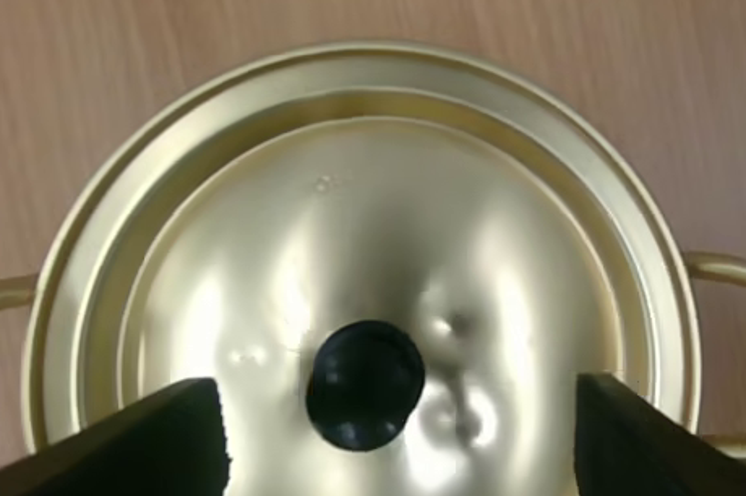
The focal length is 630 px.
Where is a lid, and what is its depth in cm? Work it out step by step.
Position in the image: (375, 235)
Edge pixels: (31, 336), (694, 336)
Apparent span = 694 - 31 = 663 px
True span ~ 16.8 cm
Depth = focal length * true span / apparent span = 630 * 16.8 / 663 = 16.0 cm
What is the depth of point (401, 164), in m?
0.174
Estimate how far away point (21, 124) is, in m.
0.225
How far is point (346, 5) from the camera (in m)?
0.238
